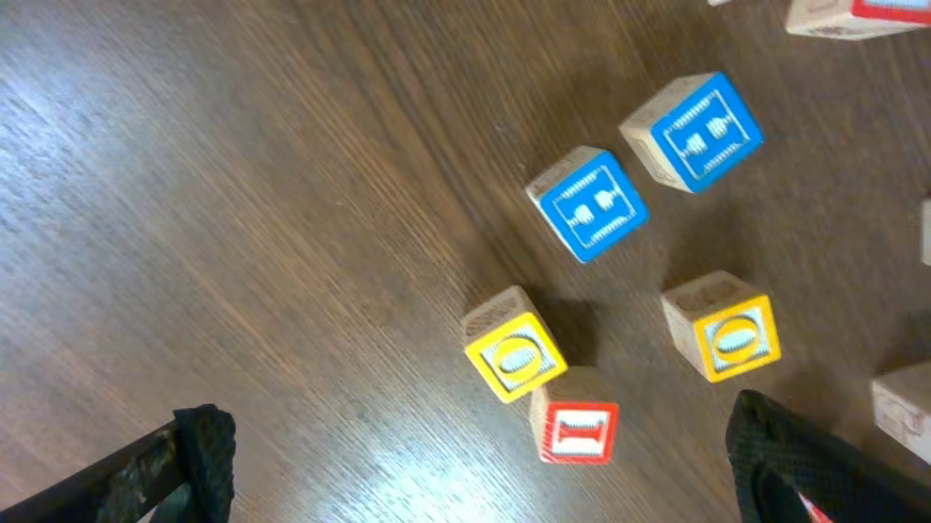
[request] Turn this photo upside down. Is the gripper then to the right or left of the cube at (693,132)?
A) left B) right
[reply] B
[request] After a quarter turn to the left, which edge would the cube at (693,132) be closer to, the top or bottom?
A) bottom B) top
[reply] B
